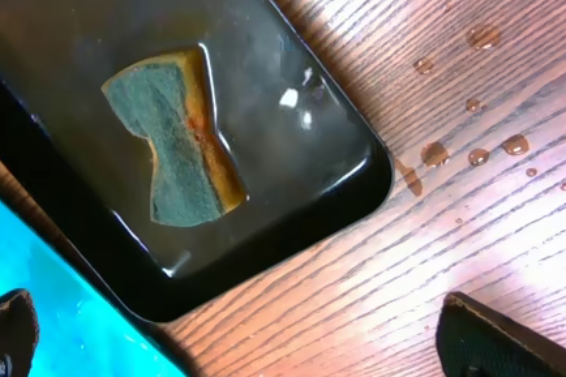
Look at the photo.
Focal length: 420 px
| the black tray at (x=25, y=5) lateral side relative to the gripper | left |
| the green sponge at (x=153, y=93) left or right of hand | left |
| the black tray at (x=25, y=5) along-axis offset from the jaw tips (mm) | 198 |
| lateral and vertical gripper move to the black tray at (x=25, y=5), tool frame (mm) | left: 128 / up: 50 |
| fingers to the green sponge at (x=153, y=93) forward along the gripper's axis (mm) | 141 |
